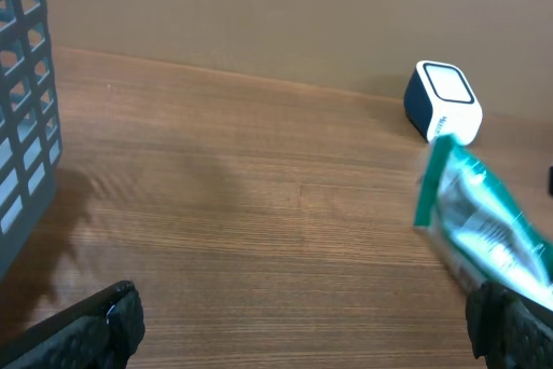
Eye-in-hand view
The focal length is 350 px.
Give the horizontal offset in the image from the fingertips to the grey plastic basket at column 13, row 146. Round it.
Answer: Left 8in
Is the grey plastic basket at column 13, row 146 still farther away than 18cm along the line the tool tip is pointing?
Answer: Nope
